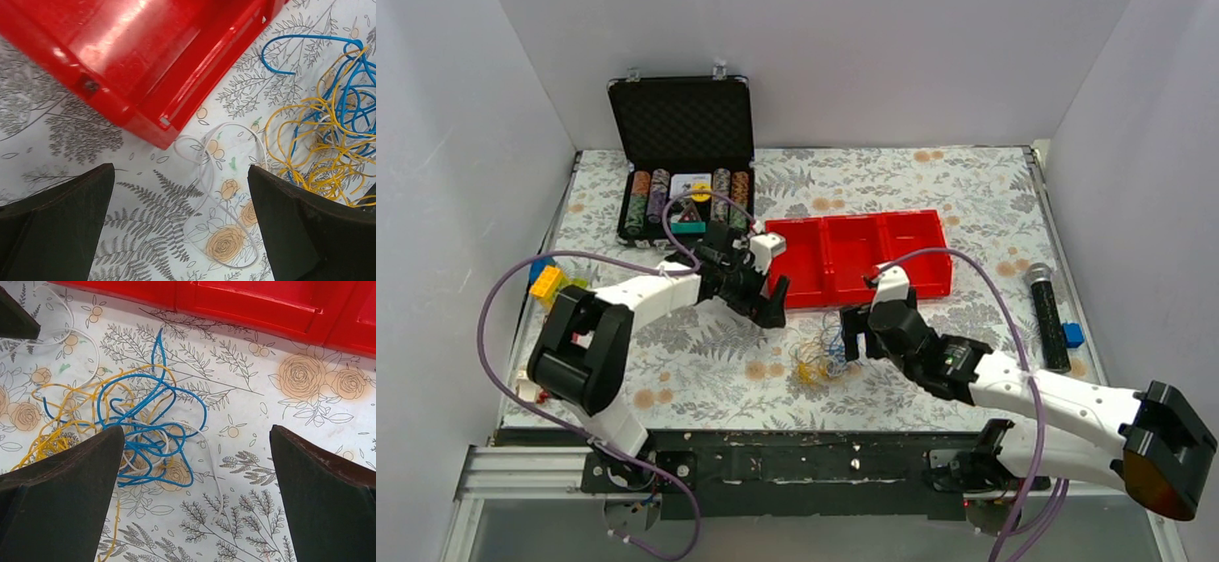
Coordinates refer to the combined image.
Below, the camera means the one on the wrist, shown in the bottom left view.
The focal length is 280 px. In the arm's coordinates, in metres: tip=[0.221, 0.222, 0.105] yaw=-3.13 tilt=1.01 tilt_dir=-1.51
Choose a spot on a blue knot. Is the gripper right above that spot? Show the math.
Blue knot: at (143, 430)
Spot straight below the gripper: (206, 434)
Error right in the picture ≈ -0.054 m
Error up in the picture ≈ 0.003 m
Picture right, in the arm's axes = (cos(yaw), sin(yaw)) = (cos(-3.13), sin(-3.13)) = (-1.000, -0.012)
Picture up, in the arm's axes = (-sin(yaw), cos(yaw)) = (0.012, -1.000)
Move = error right * picture right + error up * picture up = -0.054 * (-1.000, -0.012) + 0.003 * (0.012, -1.000) = (0.054, -0.002) m
Target = tip + move = (0.221, 0.222) + (0.054, -0.002) = (0.275, 0.220) m
Length of the move = sqrt(0.054^2 + (-0.002)^2) = 0.054 m
Lined up (within 0.02 m)? 0.054 >= 0.02, so no
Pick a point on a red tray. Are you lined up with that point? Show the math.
Red tray: at (254, 304)
Spot straight below the gripper: (206, 434)
Error right in the picture ≈ 0.039 m
Error up in the picture ≈ 0.094 m
Picture right, in the arm's axes = (cos(yaw), sin(yaw)) = (cos(-3.13), sin(-3.13)) = (-1.000, -0.012)
Picture up, in the arm's axes = (-sin(yaw), cos(yaw)) = (0.012, -1.000)
Move = error right * picture right + error up * picture up = 0.039 * (-1.000, -0.012) + 0.094 * (0.012, -1.000) = (-0.038, -0.094) m
Target = tip + move = (0.221, 0.222) + (-0.038, -0.094) = (0.183, 0.128) m
Length of the move = sqrt((-0.038)^2 + (-0.094)^2) = 0.101 m
Lined up (within 0.02 m)? 0.101 >= 0.02, so no
